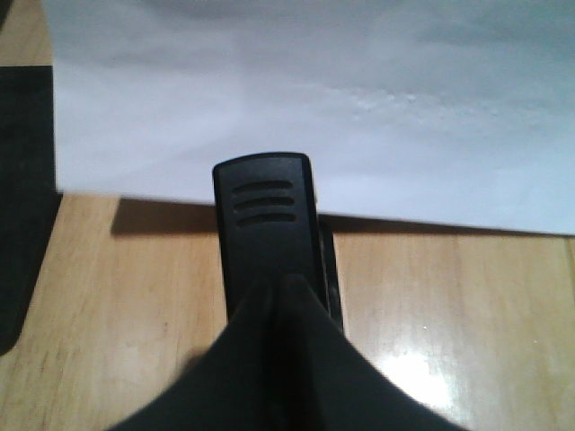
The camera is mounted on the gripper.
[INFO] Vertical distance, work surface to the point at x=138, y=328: 0 millimetres.
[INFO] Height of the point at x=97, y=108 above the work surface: 22 millimetres.
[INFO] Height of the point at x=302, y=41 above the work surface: 17 millimetres.
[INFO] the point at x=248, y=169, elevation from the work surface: 80 millimetres.
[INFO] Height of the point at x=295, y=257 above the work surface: 76 millimetres.
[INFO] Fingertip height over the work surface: 86 millimetres.
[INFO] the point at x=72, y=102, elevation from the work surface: 21 millimetres.
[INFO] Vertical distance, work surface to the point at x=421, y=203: 0 millimetres.
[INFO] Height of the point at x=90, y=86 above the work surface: 29 millimetres.
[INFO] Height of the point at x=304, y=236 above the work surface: 76 millimetres.
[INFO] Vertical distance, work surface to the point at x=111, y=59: 38 millimetres.
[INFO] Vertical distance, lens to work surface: 209 millimetres.
